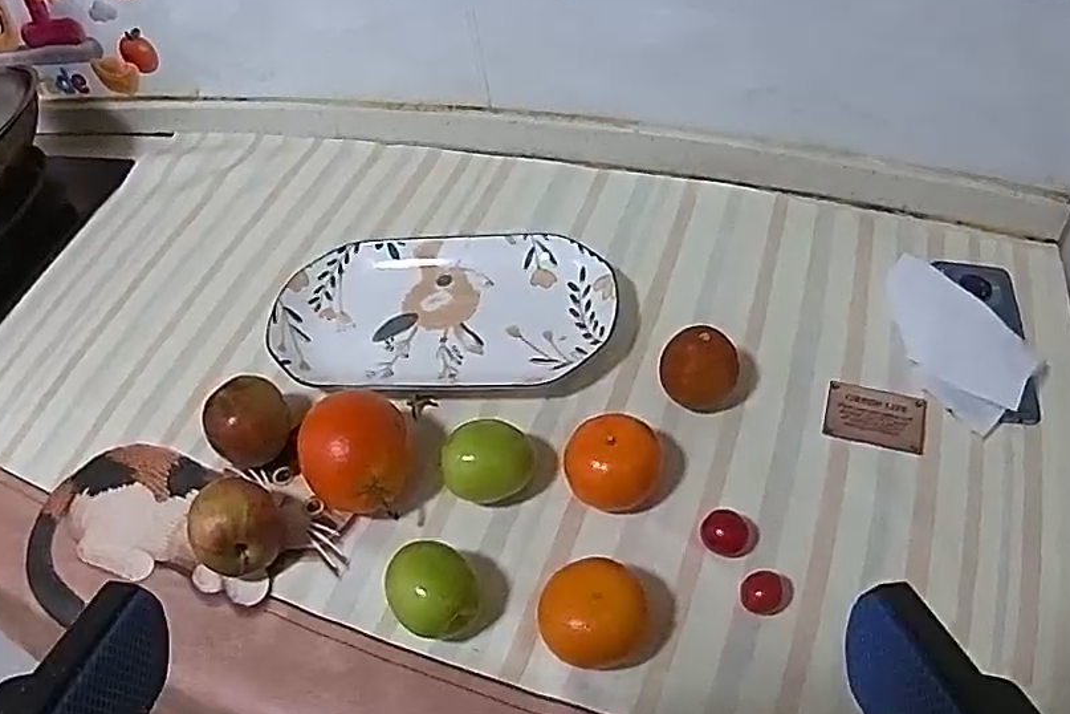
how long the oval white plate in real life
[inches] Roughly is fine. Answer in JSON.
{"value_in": 11}

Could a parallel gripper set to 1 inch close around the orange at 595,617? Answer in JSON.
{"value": false}

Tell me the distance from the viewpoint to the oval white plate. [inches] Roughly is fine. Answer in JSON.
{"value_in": 25}

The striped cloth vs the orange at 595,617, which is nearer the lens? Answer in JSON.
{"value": "orange"}

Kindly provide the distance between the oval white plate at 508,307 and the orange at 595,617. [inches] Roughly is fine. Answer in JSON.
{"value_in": 11}

